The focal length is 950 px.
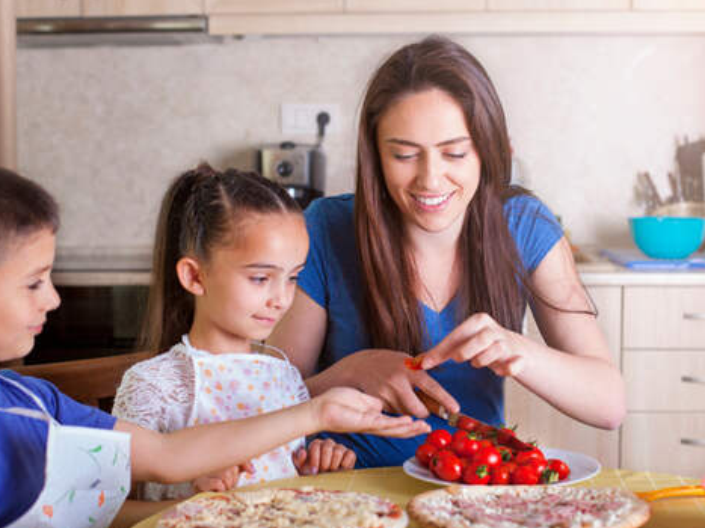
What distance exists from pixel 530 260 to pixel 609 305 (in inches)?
48.0

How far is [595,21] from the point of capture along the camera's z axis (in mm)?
3000

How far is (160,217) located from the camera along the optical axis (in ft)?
4.96

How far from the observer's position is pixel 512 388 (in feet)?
9.15

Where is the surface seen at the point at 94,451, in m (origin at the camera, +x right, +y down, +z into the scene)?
(-0.29, 0.21, 1.09)

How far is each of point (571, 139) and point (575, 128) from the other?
0.13ft

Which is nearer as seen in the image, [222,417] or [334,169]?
[222,417]

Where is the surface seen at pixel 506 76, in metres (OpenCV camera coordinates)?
(0.54, -0.65, 3.31)

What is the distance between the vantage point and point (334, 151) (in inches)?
131

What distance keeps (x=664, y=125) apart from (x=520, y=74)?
54 centimetres

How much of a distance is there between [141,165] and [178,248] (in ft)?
6.47

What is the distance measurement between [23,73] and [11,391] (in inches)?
100

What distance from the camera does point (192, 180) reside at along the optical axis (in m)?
1.49

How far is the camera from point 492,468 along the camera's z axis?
43.4 inches

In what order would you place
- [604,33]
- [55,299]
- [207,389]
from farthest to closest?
1. [604,33]
2. [207,389]
3. [55,299]

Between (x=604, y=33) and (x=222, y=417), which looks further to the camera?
(x=604, y=33)

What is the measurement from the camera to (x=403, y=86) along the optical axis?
5.03 ft

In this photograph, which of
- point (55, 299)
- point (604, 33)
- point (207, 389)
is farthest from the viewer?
point (604, 33)

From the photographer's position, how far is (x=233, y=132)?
3358 mm

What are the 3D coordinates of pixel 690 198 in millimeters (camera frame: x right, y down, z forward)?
(1172, -227, 3279)

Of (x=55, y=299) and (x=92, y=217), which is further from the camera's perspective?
(x=92, y=217)

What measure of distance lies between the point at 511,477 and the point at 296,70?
244 cm

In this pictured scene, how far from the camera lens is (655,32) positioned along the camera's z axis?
3035 millimetres
